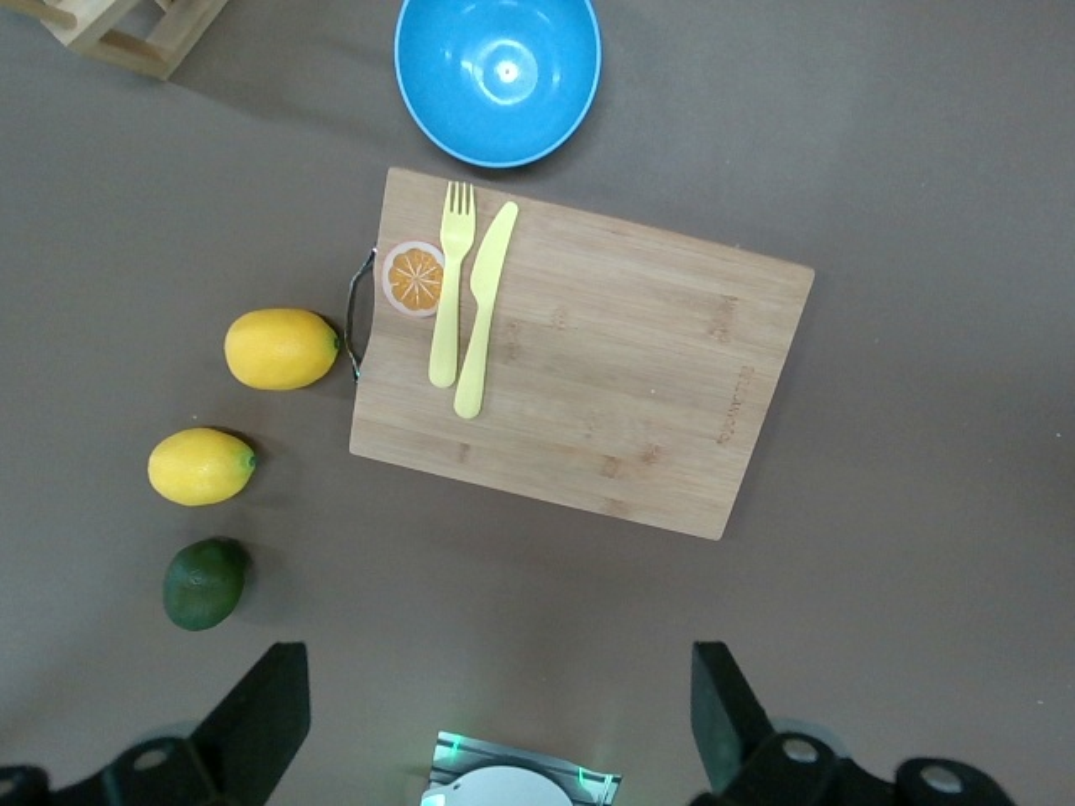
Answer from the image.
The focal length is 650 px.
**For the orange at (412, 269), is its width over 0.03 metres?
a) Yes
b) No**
a

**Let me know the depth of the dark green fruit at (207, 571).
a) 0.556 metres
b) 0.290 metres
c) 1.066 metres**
a

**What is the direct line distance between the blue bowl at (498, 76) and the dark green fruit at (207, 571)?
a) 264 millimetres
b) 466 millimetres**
b

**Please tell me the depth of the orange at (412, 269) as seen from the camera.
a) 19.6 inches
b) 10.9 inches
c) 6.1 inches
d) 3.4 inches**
a

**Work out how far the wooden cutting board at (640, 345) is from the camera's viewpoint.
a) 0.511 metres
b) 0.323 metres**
a

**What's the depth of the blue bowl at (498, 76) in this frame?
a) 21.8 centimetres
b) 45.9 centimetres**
b

